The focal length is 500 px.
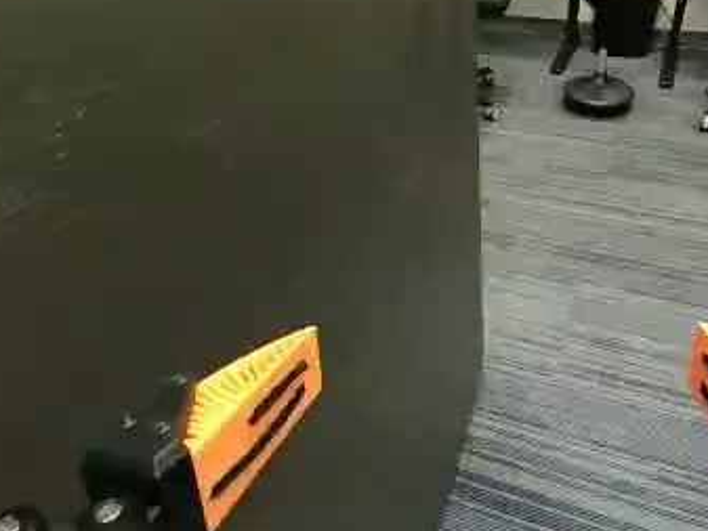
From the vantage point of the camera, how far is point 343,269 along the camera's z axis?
16.22 inches

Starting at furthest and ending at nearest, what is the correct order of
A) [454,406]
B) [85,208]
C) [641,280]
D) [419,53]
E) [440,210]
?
[641,280] > [454,406] > [440,210] > [419,53] > [85,208]

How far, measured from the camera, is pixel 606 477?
3.031 ft

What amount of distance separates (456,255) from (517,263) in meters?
0.735

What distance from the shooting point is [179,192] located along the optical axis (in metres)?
0.245

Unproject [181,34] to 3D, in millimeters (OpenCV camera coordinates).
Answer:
(-70, -98, 230)

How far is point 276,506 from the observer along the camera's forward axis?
397 millimetres

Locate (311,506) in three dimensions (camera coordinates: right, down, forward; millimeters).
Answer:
(-30, 198, 451)

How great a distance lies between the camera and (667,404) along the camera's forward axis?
98.7 centimetres

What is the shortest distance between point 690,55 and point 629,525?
8.231ft

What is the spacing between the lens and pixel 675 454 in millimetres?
911

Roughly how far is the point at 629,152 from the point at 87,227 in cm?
191.9

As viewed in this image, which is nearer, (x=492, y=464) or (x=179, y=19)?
(x=179, y=19)

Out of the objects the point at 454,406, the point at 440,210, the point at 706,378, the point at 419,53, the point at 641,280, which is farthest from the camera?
the point at 641,280

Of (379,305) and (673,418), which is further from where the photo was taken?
(673,418)

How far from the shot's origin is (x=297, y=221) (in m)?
0.337

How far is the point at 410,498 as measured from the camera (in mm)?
735

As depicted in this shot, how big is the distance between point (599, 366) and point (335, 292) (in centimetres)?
92.7

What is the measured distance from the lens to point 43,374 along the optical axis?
21.1 centimetres

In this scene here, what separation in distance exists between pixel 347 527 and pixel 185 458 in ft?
1.494

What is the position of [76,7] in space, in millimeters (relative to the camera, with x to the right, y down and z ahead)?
(-90, -88, 190)

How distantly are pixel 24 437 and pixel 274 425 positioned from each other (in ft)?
0.297

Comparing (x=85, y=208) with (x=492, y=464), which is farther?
(x=492, y=464)
